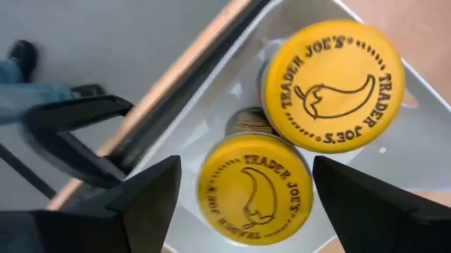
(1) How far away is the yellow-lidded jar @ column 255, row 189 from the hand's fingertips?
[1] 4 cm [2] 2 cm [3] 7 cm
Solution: [2] 2 cm
